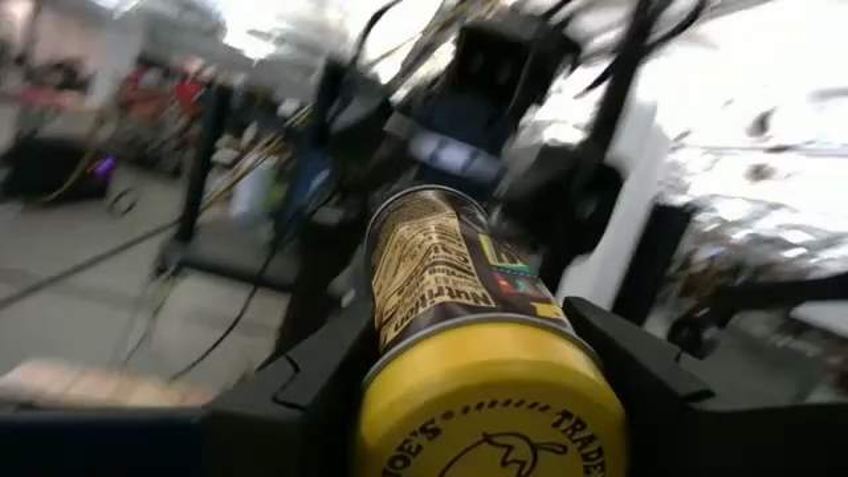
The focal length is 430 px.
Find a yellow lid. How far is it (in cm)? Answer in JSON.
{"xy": [490, 404], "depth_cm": 6.2}
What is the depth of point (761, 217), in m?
4.156
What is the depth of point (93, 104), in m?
4.465
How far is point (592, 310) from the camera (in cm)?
9.6
